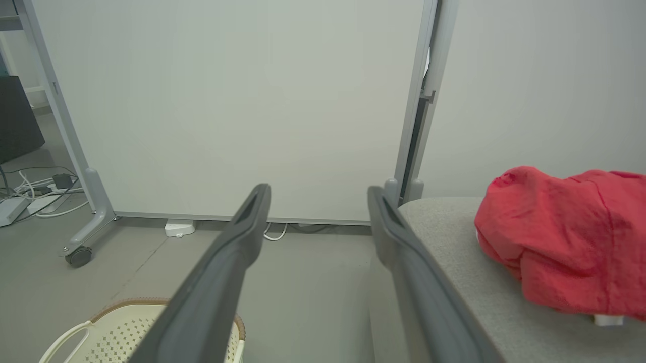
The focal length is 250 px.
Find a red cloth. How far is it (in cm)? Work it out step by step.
Position in the image: (561, 226)
Opposite edges: (558, 308), (564, 179)
Size in the image = √((564 - 558)² + (308 - 179)²) = 129 px
True size ≈ 11.1 cm
Distance = focal length · true size / size in the image = 250 · 11.1 / 129 = 21.5 cm
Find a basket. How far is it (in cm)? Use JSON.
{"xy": [117, 326], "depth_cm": 45.7}
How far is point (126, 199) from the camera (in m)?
0.824
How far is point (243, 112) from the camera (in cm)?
67.8
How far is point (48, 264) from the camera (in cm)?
72.1
